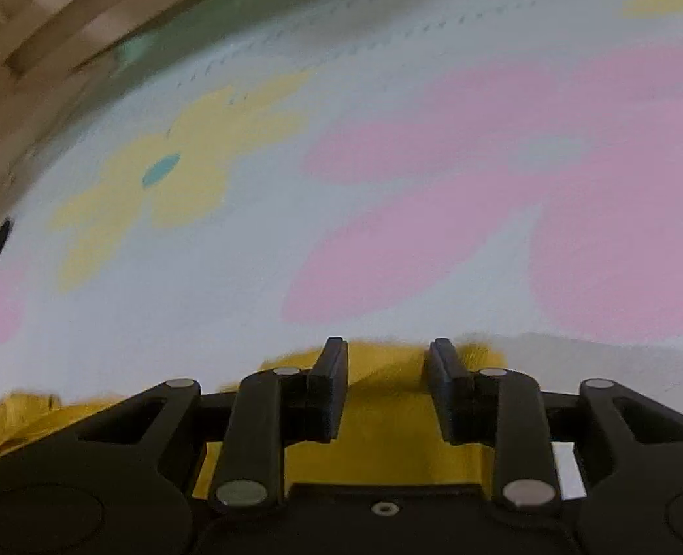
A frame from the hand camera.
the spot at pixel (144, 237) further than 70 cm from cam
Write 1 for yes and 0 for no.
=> 0
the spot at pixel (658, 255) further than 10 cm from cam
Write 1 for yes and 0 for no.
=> 1
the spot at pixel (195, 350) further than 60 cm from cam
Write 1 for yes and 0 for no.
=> 0
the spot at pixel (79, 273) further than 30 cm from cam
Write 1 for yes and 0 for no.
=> 1
